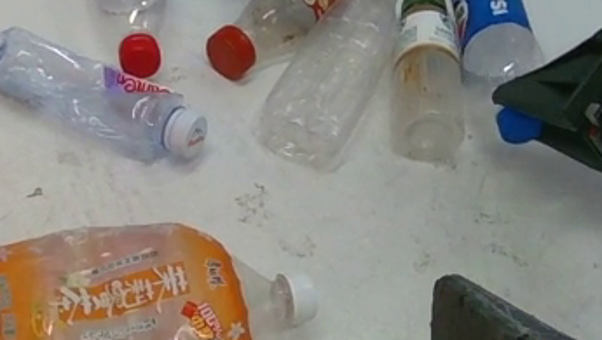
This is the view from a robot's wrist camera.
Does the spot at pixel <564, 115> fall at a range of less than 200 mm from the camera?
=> No
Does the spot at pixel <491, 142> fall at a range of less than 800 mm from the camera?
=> Yes
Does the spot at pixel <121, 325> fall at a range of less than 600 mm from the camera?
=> Yes
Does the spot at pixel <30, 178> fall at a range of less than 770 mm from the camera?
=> Yes
